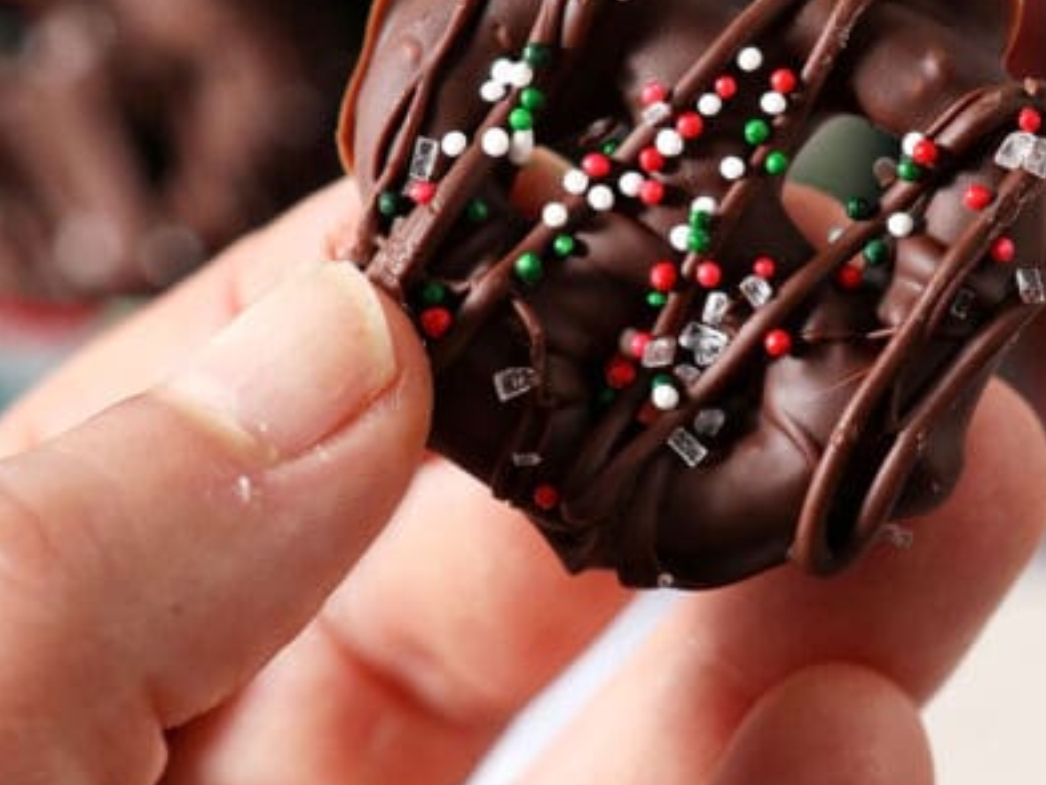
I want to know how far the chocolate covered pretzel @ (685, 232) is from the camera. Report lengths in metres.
It's about 0.240 m away.
